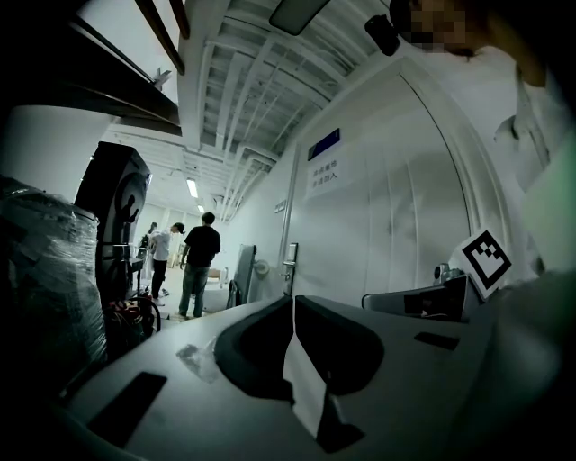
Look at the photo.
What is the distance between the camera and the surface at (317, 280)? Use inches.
The z-distance from the camera to the surface at (317, 280) is 24.1 inches.
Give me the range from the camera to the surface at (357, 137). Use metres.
The distance from the camera to the surface at (357, 137) is 0.563 metres.
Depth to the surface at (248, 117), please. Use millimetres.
The surface at (248, 117) appears at a camera distance of 1347 millimetres.
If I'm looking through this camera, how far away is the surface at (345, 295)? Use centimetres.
The depth of the surface at (345, 295) is 47.1 centimetres.
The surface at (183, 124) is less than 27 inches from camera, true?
no
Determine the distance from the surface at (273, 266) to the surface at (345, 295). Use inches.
Measured point to point, the surface at (273, 266) and the surface at (345, 295) are 28.1 inches apart.
